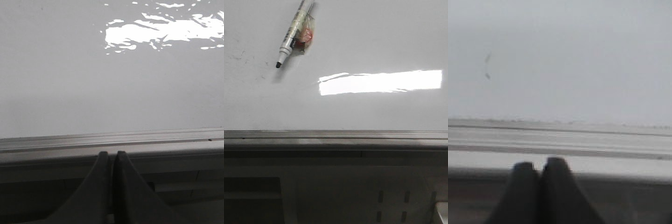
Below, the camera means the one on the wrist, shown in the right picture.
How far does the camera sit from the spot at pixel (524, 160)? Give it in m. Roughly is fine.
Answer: 0.18 m
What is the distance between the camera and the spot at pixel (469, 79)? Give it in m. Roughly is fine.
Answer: 0.19 m
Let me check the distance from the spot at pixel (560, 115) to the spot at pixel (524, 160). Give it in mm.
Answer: 22 mm
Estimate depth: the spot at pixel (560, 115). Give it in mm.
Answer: 190 mm
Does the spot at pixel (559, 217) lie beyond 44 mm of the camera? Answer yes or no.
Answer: yes
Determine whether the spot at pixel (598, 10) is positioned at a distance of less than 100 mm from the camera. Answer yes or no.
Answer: no
